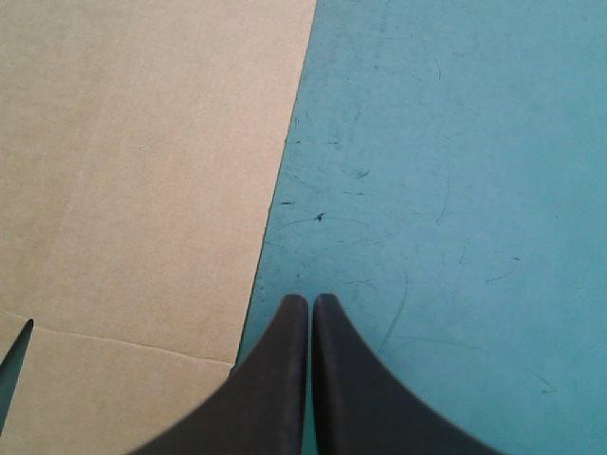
1. I'd like the distance from the camera to point (128, 183). Answer in mm. Roughly is fine.
About 246 millimetres.
2. Depth to point (72, 216), please. Answer in mm. Roughly is fine.
About 242 millimetres.
3. How far is point (490, 313) from where the picture was taken (mm)? Roughly is fine.
About 235 millimetres.
4. Please compare point (300, 365) and point (100, 19) and say which is nearer to the camera.
Point (300, 365).
5. Need depth of the teal-green cover @ (455, 190) from the camera. Answer in mm. Roughly is fine.
About 248 millimetres.
6. Are the camera and point (599, 52) separated by more than 140 millimetres?
Yep.
